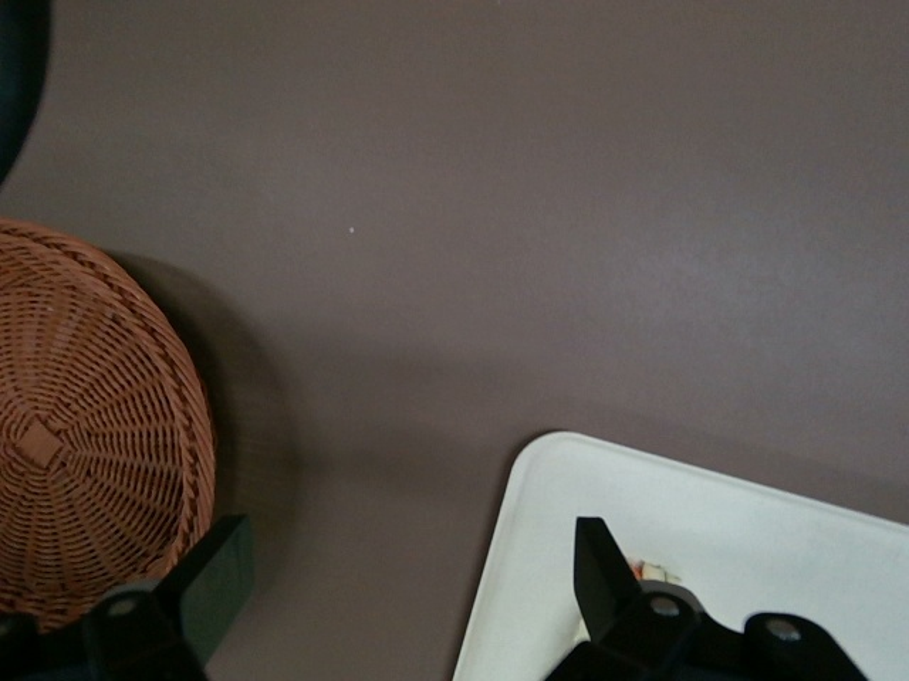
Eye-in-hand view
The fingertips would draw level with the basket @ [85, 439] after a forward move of 0.20 meters.
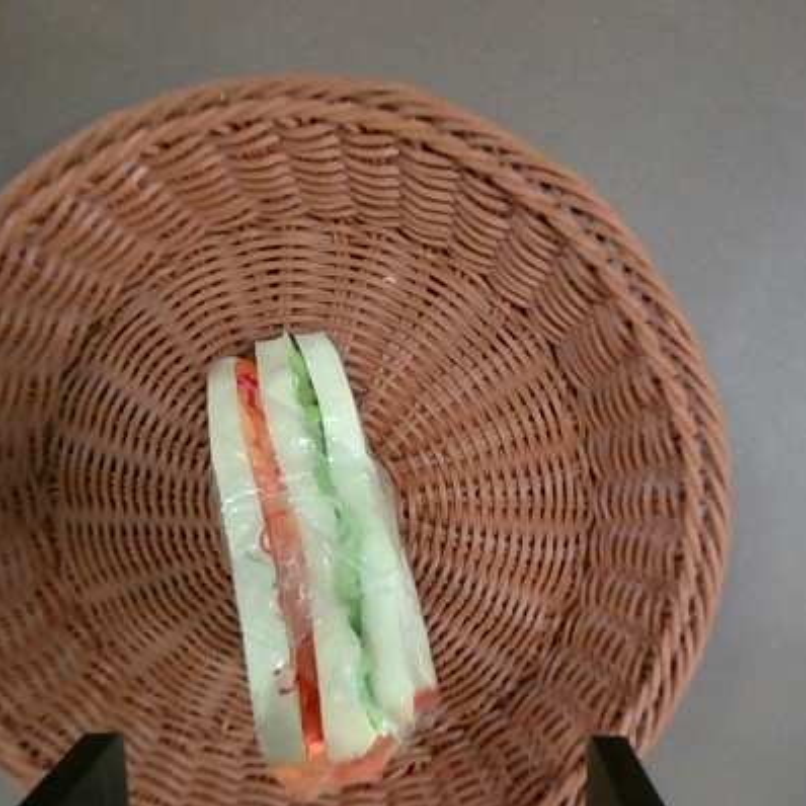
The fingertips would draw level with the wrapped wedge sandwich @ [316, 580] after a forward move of 0.07 meters.
